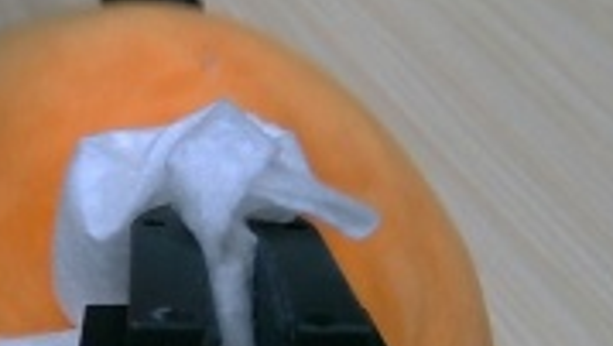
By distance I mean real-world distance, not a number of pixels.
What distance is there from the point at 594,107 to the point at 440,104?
0.062 metres

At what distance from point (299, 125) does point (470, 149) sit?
0.181m

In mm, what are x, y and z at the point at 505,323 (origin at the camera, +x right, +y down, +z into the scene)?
(58, 46, 242)

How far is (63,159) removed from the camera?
10.3cm

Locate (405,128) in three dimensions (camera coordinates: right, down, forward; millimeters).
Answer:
(34, -16, 287)

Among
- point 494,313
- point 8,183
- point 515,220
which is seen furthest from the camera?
point 515,220

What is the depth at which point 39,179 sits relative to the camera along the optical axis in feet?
0.332

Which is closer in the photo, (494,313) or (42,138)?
(42,138)

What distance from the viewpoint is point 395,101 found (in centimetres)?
29.5

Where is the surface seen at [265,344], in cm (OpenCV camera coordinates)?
(-0.5, 1.9, 8.5)

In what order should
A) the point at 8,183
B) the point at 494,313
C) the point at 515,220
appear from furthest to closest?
1. the point at 515,220
2. the point at 494,313
3. the point at 8,183

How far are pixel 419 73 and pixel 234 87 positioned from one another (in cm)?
20.1

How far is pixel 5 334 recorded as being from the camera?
3.68 inches

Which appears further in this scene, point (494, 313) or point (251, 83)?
point (494, 313)

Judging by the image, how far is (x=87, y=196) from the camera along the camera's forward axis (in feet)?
0.300

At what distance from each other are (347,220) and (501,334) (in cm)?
15.1

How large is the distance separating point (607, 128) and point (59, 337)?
0.265m

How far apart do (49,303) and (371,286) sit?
46 mm

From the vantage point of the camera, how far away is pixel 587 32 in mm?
351

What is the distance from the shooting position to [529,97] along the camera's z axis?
31.4 cm

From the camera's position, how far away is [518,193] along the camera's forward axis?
279mm

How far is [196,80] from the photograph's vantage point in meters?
0.114

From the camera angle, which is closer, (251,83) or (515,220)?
(251,83)
